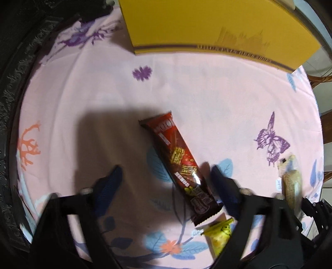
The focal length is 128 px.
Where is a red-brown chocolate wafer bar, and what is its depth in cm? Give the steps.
Position in the image: (180, 165)
Edge pixels: (168, 173), (194, 159)
Span in pixels = sqrt((194 - 168)^2 + (173 - 159)^2) = 30 px
Physical span ≈ 2.8 cm
Depth = focal length * physical span / span in pixels = 128 * 2.8 / 30 = 11.9 cm
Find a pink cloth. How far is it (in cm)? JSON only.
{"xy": [207, 89], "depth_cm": 14.7}
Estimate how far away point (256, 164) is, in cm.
12.4
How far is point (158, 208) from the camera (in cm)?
11.9
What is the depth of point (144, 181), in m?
0.126
